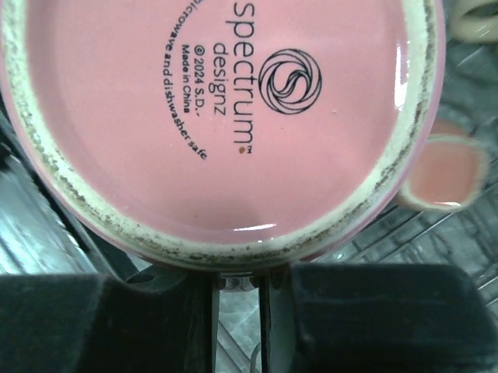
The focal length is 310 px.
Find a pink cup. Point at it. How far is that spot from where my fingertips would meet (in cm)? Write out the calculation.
Where the fingertips would meet: pixel (248, 218), depth: about 14.9 cm
Pink cup: pixel (230, 136), depth: about 8.5 cm
Ahead = object depth - fingertip depth = 8.5 - 14.9 = -6.4 cm
Right of the fingertips: about -0.4 cm
Down from the fingertips: about -3.0 cm
Total distance = sqrt(ahead^2 + right^2 + down^2) = sqrt((-6.4)^2 + (-0.4)^2 + (-3.0)^2) = 7.1 cm
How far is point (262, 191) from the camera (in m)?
0.09
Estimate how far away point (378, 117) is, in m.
0.08
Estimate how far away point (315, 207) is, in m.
0.09
